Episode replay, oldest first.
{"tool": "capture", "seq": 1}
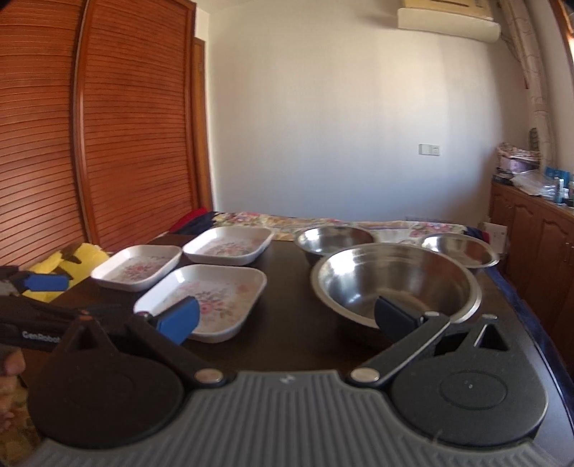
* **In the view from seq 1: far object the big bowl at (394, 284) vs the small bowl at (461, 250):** small bowl
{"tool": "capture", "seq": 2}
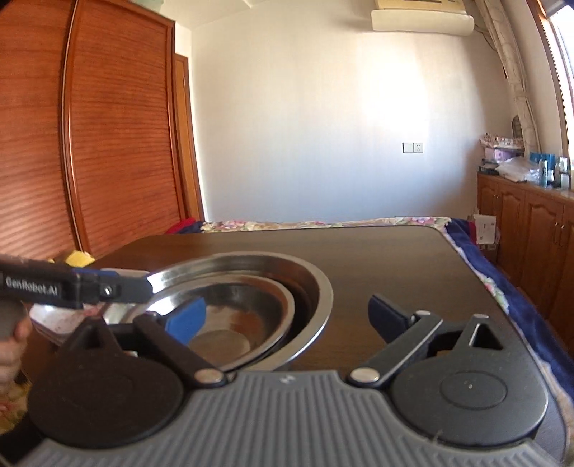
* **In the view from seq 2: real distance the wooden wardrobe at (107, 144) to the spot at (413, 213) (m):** 2.1
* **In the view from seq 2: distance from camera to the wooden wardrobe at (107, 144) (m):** 0.9
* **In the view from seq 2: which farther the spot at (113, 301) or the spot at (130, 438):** spot at (113, 301)
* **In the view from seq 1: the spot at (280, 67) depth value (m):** 2.0
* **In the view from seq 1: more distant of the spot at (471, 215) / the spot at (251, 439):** spot at (471, 215)
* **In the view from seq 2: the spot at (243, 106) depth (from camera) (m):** 2.1
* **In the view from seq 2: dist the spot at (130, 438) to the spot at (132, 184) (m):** 1.3
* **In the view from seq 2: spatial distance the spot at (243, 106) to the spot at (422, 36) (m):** 1.7
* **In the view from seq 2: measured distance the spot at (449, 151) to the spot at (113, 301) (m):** 2.3
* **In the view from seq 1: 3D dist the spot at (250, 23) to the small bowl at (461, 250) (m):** 2.6
